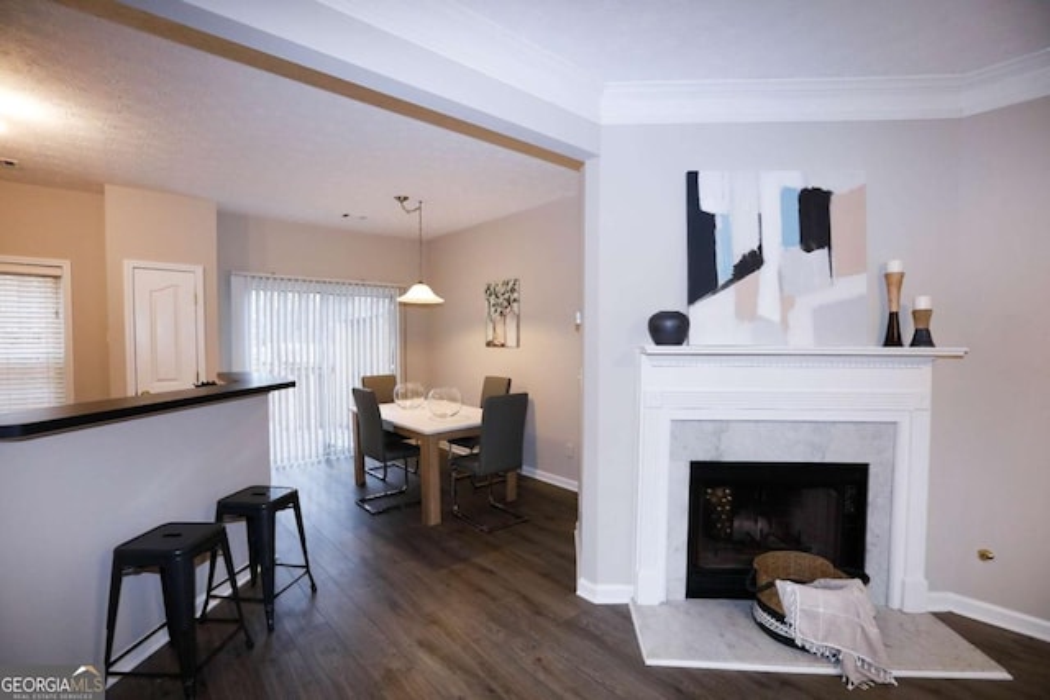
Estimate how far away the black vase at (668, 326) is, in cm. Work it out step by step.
Edge pixels: (647, 328), (689, 328)
True size ≈ 20.6 cm
Size in pixels = 689 − 647 = 42 px
Focal length ≈ 450 px
Depth = focal length × true size ÷ size in pixels = 450 × 20.6 ÷ 42 = 220.7 cm
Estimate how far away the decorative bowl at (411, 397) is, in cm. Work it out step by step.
Edge pixels: (393, 395), (425, 395)
True size ≈ 30.8 cm
Size in pixels = 425 − 393 = 32 px
Depth = focal length × true size ÷ size in pixels = 450 × 30.8 ÷ 32 = 433.1 cm
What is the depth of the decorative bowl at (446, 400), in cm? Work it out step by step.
Edge pixels: (426, 402), (462, 402)
True size ≈ 32.4 cm
Size in pixels = 462 − 426 = 36 px
Depth = focal length × true size ÷ size in pixels = 450 × 32.4 ÷ 36 = 405.0 cm
